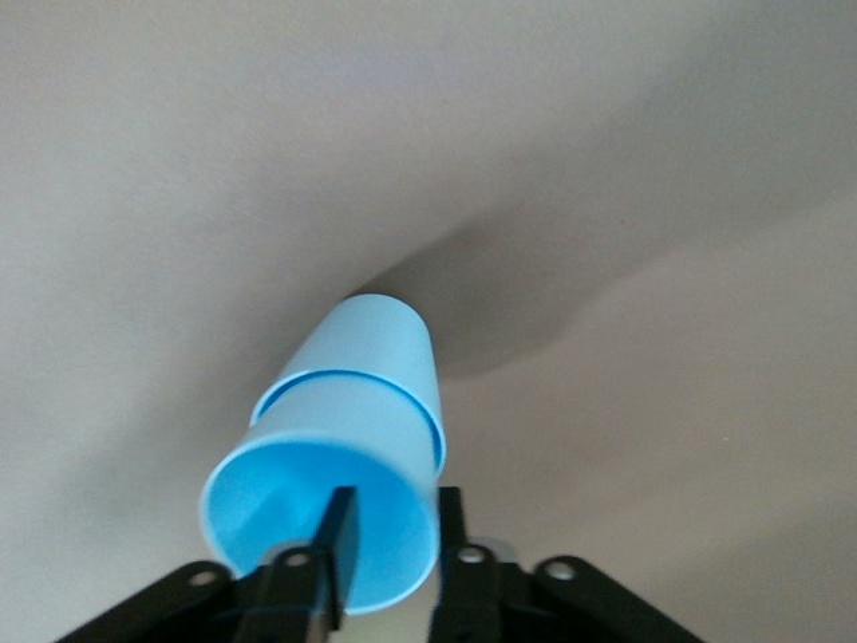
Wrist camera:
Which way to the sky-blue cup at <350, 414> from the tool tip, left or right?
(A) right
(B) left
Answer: B
